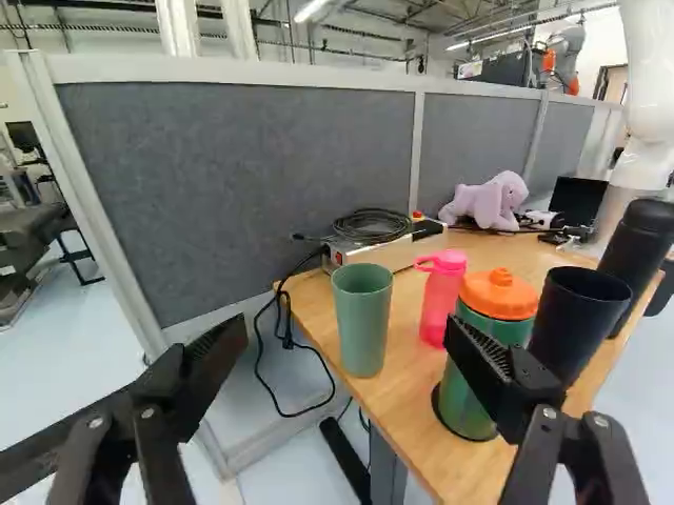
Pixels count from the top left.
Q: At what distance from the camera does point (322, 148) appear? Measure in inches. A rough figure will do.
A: Around 25 in.
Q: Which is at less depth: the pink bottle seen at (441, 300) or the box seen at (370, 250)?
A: The pink bottle is closer.
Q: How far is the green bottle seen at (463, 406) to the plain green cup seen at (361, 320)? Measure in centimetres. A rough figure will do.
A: That's roughly 15 cm.
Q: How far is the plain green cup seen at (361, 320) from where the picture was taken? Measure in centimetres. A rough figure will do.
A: I'd estimate 34 cm.
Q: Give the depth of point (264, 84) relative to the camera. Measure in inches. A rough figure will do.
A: Its depth is about 21 in.
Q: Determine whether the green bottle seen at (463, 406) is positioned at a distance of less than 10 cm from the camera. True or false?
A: False
